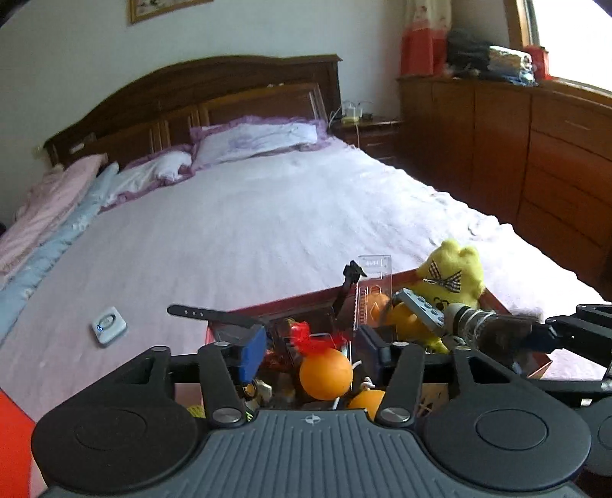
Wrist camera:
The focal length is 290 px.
delta depth the long brown cabinet located at (536, 153) vs the surface at (98, 283)? -> around 14.6 inches
